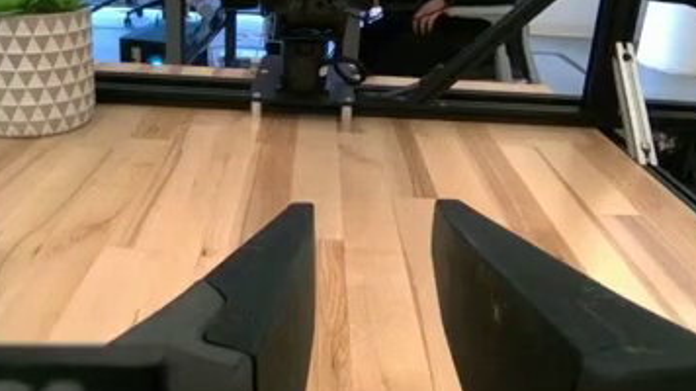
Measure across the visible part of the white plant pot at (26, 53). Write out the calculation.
True size: about 12.4 cm
Edges: (25, 15), (27, 136)
Size in the image = sqrt((27 - 25)^2 + (136 - 15)^2) = 121 px
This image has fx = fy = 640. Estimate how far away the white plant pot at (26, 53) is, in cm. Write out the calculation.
Depth = focal length * true size / size in the image = 640 * 12.4 / 121 = 65.6 cm
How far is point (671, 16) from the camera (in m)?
3.82
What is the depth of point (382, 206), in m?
0.55
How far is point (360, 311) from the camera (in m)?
0.41
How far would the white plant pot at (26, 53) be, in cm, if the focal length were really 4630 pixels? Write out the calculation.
Depth = focal length * true size / size in the image = 4630 * 12.4 / 121 = 474.5 cm
